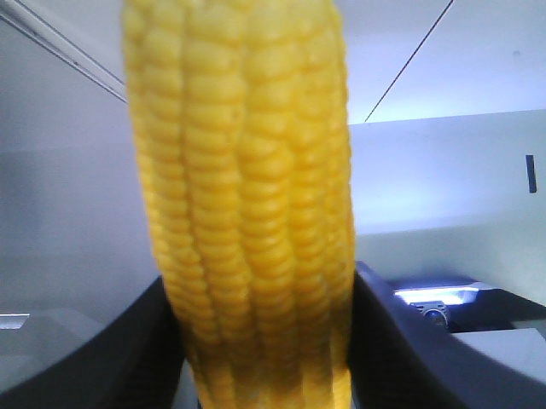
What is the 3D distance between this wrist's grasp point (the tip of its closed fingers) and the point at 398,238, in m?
1.03

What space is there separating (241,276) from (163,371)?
2.2 cm

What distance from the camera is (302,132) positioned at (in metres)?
0.07

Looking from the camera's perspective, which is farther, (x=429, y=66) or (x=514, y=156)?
(x=514, y=156)

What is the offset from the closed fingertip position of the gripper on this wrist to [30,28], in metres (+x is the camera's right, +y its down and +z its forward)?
(-0.222, -0.182, 0.284)

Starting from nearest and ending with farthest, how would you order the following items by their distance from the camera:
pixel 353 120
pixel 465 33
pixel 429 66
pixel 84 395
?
1. pixel 84 395
2. pixel 465 33
3. pixel 429 66
4. pixel 353 120

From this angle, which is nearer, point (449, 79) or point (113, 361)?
point (113, 361)

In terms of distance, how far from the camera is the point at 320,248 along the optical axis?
0.09m

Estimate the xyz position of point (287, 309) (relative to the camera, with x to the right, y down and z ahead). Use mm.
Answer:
(5, 25, 87)

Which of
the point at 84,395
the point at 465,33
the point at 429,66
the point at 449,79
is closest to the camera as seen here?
the point at 84,395

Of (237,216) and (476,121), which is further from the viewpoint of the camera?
(476,121)

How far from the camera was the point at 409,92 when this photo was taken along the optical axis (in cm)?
82.2

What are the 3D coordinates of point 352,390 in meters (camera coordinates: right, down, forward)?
(0.016, 0.037, 0.078)

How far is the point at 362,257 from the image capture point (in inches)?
42.91

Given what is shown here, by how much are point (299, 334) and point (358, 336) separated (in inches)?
0.54

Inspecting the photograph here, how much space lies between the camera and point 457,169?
3.567ft

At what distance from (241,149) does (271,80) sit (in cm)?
1.3

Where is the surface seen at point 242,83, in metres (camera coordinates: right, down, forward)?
(-0.003, -0.018, 0.071)

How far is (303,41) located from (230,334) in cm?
6.0

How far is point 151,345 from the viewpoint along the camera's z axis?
0.269 ft

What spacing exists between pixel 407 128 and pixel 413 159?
0.08 metres

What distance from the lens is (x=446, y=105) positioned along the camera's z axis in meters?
0.94

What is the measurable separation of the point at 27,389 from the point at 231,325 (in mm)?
37

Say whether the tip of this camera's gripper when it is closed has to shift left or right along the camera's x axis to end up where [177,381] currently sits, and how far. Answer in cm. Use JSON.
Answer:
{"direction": "left", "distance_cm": 2.1}

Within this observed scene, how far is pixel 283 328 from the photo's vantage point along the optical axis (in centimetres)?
8.9

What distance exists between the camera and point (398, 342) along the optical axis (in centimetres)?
8.1

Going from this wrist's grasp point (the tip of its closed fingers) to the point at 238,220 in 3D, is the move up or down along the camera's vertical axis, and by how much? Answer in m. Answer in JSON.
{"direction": "up", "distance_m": 0.024}
